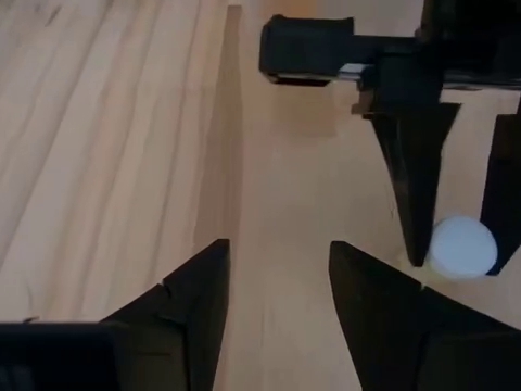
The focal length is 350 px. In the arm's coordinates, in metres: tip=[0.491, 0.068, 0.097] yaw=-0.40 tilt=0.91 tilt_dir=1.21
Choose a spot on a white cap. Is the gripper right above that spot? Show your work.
White cap: at (462, 255)
Going straight down, the gripper lands at: (283, 328)
Offset right in the image ~ 0.075 m
Offset up in the image ~ 0.015 m
Image right, in the arm's axes = (cos(yaw), sin(yaw)) = (cos(-0.40), sin(-0.40)) = (0.921, -0.389)
Image up, in the arm's axes = (-sin(yaw), cos(yaw)) = (0.389, 0.921)
Move = offset right * image right + offset up * image up = 0.075 * (0.921, -0.389) + 0.015 * (0.389, 0.921) = (0.075, -0.015) m
New position = tip + move = (0.491, 0.068) + (0.075, -0.015) = (0.566, 0.053) m
Distance to move = sqrt(0.075**2 + (-0.015)**2) = 0.076 m
Lined up (within 0.02 m)? 0.076 >= 0.02, so no
